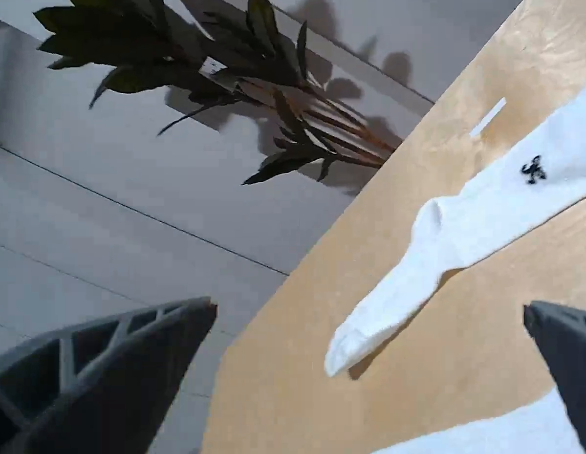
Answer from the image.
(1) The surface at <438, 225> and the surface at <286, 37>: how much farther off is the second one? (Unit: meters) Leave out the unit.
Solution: 1.24
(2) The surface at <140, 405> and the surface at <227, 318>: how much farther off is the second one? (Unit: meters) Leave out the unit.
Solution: 2.64
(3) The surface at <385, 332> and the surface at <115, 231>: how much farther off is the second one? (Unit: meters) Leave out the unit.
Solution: 1.98
